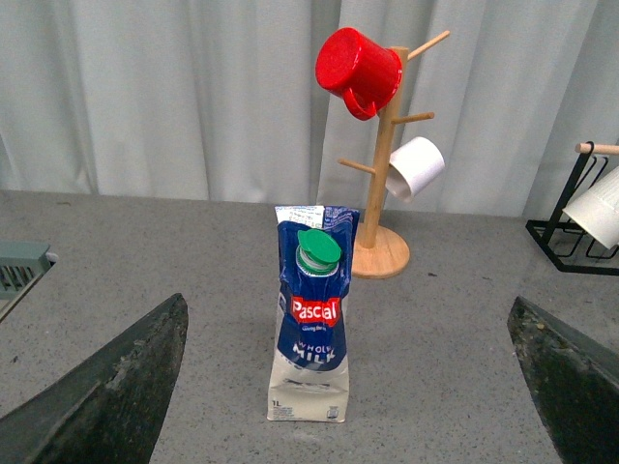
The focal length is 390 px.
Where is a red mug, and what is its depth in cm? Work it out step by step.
Position in the image: (360, 72)
Edge pixels: (326, 40), (390, 98)
Size in the image = sqrt((390 - 326)^2 + (98 - 40)^2) = 86 px
Physical size ≈ 9.1 cm
Distance = focal length * physical size / size in the image = 390 * 9.1 / 86 = 41.3 cm
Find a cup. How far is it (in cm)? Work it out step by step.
Position in the image: (416, 163)
Edge pixels: (388, 189), (435, 145)
Size in the image = sqrt((435 - 388)^2 + (189 - 145)^2) = 64 px
Physical size ≈ 8.8 cm
Distance = focal length * physical size / size in the image = 390 * 8.8 / 64 = 53.6 cm
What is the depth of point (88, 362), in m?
0.072
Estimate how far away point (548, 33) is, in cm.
54.8
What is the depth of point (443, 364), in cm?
43.0
